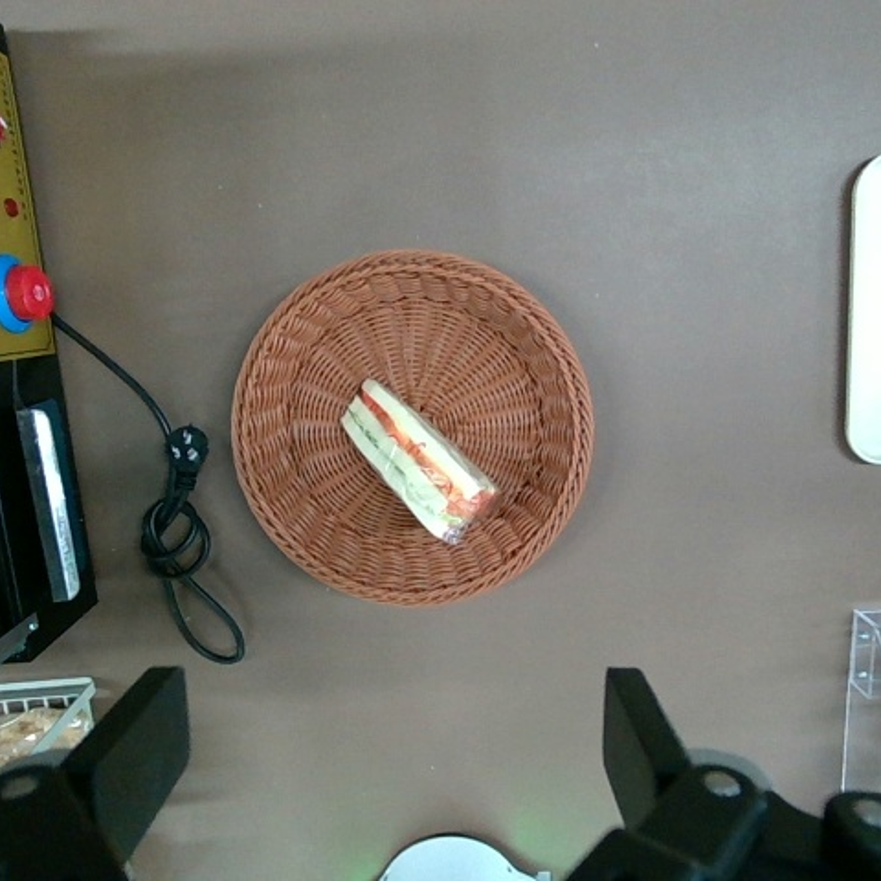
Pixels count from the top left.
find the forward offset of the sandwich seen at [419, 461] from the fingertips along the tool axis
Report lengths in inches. I'd say 14.9in.
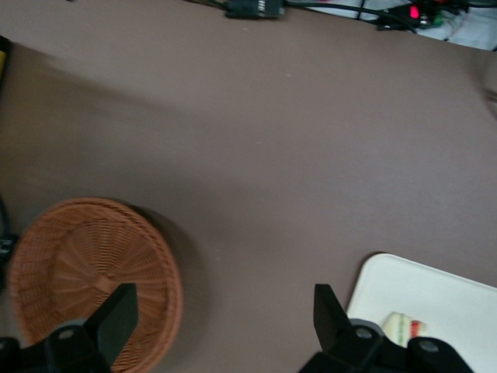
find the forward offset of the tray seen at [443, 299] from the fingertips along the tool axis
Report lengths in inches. I'd say 9.9in.
